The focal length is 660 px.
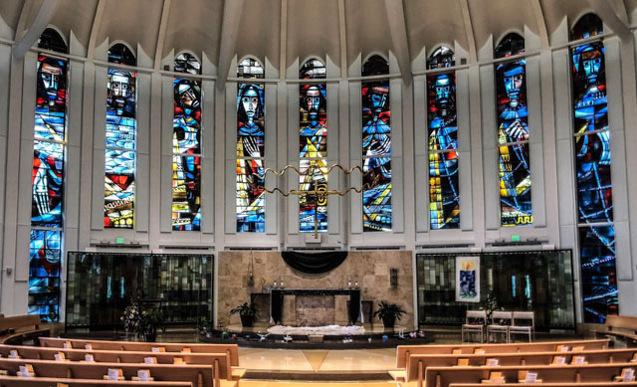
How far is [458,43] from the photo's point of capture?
820 inches

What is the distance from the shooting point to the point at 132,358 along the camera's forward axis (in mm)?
8641

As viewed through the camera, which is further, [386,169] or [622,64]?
[386,169]

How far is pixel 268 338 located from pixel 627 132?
10.8 meters

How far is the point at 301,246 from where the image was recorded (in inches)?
824

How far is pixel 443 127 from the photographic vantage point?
20.8 m

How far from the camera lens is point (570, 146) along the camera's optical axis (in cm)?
1853

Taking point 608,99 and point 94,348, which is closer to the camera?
point 94,348

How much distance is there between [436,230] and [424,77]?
4.94 m

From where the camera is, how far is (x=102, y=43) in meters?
20.2

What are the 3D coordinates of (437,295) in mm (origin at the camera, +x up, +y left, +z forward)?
(-3091, -3586, 19859)

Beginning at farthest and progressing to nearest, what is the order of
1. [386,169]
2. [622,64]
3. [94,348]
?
[386,169]
[622,64]
[94,348]

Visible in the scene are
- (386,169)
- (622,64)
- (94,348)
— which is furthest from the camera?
(386,169)

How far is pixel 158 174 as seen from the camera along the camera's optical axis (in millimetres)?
20391

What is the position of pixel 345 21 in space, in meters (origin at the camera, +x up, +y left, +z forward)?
(5.52, -0.88, 21.11)

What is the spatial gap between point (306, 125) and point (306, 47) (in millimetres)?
2633

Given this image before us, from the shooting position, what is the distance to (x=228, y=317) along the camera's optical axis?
20.2m

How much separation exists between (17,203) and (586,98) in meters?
16.0

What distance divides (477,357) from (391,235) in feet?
40.4

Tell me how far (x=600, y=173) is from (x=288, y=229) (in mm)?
9381

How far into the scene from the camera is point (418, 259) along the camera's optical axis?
66.6 feet

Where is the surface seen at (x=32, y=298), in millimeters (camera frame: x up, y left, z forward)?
(-2898, 7861, 18094)
